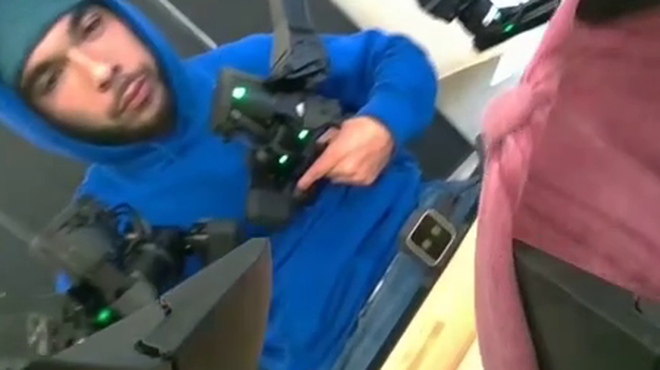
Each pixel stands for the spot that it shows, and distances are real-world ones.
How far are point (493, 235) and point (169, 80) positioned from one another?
0.653 m

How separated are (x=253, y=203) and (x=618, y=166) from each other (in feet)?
1.659

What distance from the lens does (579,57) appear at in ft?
0.454

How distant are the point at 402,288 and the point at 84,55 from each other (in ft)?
1.656

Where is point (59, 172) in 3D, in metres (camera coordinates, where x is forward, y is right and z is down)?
(2.146, -1.207, -0.057)

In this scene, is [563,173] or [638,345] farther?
[563,173]

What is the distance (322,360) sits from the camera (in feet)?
2.363

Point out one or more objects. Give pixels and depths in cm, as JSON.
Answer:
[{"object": "maroon cloth", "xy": [629, 143], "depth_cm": 13.7}]

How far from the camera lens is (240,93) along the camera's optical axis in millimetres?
550

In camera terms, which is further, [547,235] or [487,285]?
[547,235]

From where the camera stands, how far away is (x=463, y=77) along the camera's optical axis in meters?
3.889

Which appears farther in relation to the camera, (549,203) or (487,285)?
(549,203)

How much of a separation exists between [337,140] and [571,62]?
0.501 meters

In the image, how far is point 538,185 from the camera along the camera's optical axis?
13.1cm

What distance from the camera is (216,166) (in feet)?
2.346

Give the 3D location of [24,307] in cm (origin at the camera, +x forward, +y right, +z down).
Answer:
(54.3, -34.3, 13.8)

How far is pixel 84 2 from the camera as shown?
0.604m

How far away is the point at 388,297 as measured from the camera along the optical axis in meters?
0.646
